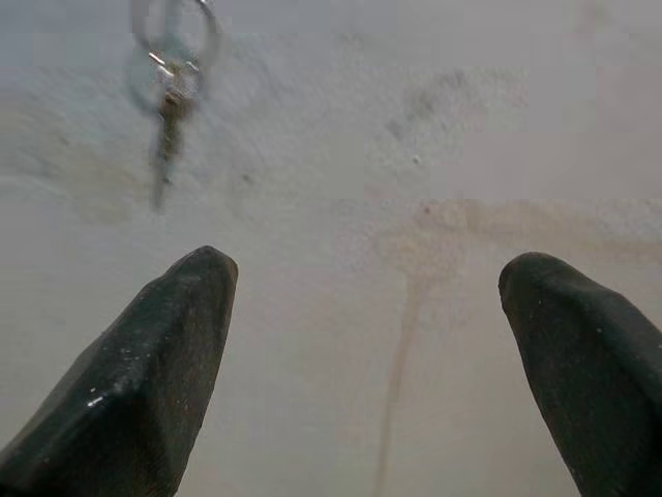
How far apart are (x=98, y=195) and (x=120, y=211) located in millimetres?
14

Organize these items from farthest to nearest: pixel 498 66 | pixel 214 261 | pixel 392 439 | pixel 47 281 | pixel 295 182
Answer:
pixel 392 439 > pixel 47 281 > pixel 295 182 > pixel 498 66 > pixel 214 261

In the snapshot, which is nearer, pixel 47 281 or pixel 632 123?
pixel 632 123

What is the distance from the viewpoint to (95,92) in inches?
7.86

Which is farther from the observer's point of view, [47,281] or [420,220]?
[47,281]

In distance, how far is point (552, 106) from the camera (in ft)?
0.60

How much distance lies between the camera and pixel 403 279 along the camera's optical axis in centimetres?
23.9

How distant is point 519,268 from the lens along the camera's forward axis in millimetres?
95

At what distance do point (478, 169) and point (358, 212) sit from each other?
63 mm

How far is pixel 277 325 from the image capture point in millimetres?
266

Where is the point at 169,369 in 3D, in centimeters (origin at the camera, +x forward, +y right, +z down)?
(6.4, -2.5, 2.0)

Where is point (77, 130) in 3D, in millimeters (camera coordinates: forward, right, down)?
(212, -128, -56)

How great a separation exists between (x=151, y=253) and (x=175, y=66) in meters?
0.11

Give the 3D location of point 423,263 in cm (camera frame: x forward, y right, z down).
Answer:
(23.3, 5.2, 1.2)

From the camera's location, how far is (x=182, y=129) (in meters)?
0.21

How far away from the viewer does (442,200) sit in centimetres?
21.2

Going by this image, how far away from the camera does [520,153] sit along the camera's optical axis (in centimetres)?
19.5

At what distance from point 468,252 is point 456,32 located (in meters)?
0.11

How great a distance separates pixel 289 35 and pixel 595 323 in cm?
16.4

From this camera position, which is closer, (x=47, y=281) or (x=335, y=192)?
(x=335, y=192)

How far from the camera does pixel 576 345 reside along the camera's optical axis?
71mm

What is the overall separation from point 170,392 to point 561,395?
68mm

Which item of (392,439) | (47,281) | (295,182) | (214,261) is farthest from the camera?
(392,439)
